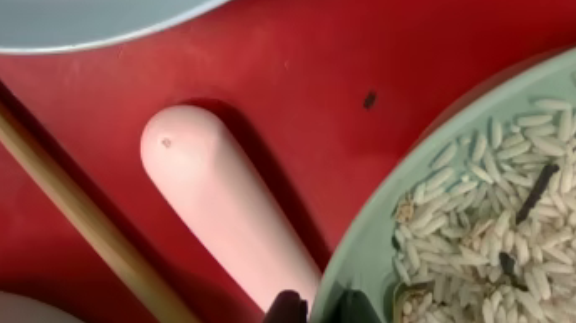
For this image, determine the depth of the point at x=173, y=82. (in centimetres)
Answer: 12.2 cm
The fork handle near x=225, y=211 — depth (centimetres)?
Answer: 12.3 cm
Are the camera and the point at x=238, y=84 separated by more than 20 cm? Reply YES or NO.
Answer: NO
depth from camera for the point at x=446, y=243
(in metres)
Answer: 0.109 m
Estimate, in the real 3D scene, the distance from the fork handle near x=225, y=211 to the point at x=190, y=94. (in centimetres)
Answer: 2.7 cm
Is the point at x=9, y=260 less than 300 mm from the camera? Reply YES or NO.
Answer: YES
